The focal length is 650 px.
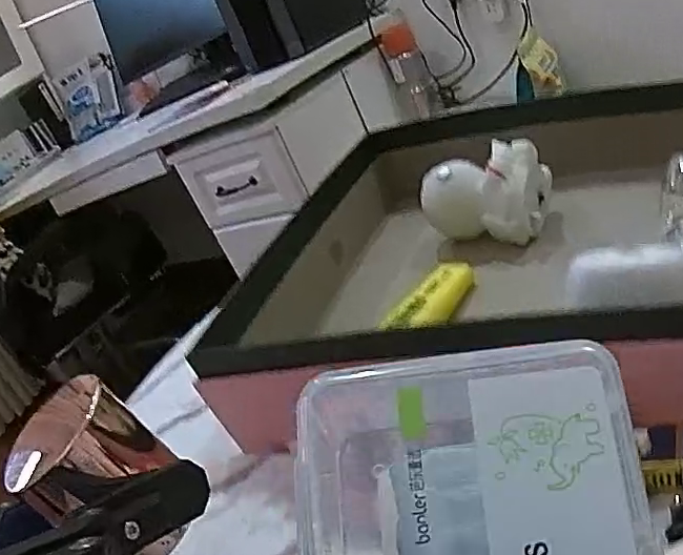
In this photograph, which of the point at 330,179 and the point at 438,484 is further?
the point at 330,179

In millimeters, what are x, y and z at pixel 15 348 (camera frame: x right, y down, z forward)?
(-974, 145, 1748)

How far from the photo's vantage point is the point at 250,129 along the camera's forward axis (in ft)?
3.906

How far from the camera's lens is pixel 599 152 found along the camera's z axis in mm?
377

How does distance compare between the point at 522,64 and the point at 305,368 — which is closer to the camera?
the point at 305,368

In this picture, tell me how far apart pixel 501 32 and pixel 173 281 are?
5.246ft

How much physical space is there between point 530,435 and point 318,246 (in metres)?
0.278

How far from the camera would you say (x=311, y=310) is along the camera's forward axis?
1.163 feet

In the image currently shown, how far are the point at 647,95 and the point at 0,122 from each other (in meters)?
2.501

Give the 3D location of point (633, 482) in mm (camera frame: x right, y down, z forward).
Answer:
(46, 32, 91)

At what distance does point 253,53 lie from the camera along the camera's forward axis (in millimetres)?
1325

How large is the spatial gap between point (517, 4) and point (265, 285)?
122.1cm

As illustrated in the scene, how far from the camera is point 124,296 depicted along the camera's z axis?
73.43 inches

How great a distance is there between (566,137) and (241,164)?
0.936 meters

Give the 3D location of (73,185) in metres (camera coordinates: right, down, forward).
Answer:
(-0.694, -0.267, 1.570)

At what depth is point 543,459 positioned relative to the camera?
9.7 centimetres

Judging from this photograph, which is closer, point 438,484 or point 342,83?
point 438,484

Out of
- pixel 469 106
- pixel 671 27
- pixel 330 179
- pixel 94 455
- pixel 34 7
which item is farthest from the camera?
pixel 34 7

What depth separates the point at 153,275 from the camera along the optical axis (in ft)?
6.302

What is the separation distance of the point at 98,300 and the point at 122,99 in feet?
2.338

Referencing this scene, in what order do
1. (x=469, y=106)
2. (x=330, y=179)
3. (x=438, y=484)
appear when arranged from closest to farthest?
(x=438, y=484)
(x=330, y=179)
(x=469, y=106)

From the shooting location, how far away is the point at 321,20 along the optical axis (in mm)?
1322

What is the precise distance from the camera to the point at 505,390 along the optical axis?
10.6 cm
